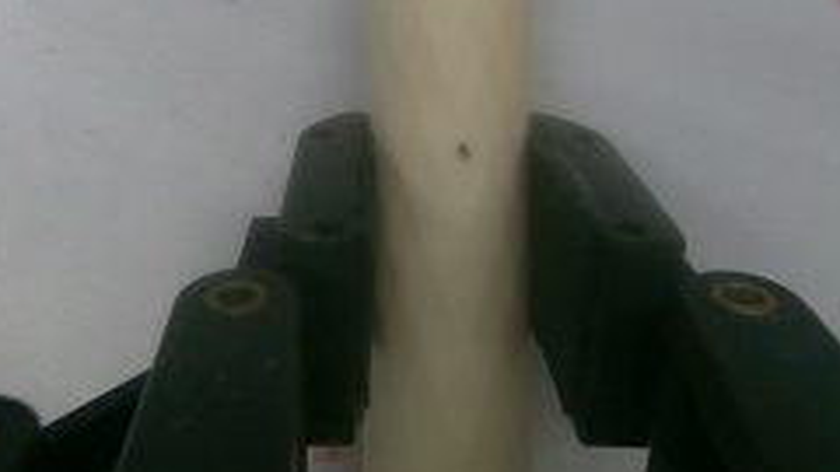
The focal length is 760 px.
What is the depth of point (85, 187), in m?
0.116
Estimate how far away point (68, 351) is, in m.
0.110
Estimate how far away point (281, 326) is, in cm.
6.8
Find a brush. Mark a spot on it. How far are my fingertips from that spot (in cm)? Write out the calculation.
Where the fingertips would meet: at (443, 201), depth: about 11.2 cm
Brush: at (449, 89), depth: about 8.9 cm
Ahead = object depth - fingertip depth = 8.9 - 11.2 = -2.3 cm
Right of the fingertips: about -0.1 cm
Down from the fingertips: about -1.4 cm
Distance = sqrt(ahead^2 + right^2 + down^2) = sqrt((-2.3)^2 + (-0.1)^2 + (-1.4)^2) = 2.7 cm
